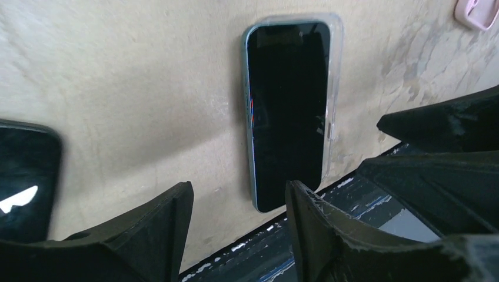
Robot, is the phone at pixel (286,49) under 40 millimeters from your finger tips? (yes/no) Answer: no
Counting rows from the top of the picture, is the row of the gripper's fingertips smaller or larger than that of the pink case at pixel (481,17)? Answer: larger
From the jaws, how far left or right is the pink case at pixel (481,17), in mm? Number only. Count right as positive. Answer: 282
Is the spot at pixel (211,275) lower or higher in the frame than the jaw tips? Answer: lower
